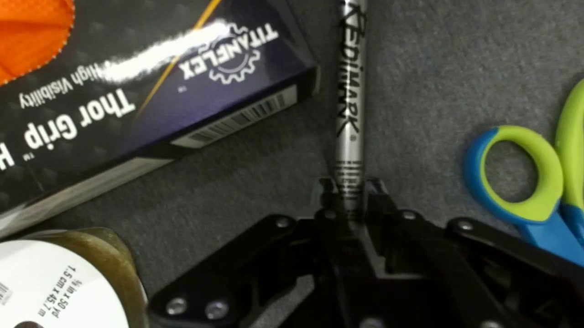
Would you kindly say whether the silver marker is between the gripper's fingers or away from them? Between the gripper's fingers
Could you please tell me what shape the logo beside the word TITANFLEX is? A gear or cog
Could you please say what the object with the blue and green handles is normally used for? Cutting things like paper
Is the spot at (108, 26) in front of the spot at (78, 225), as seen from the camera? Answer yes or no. Yes.
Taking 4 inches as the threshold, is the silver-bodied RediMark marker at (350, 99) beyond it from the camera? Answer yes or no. Yes.
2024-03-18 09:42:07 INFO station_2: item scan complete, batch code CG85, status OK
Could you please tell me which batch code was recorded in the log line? The batch code recorded was CG85.
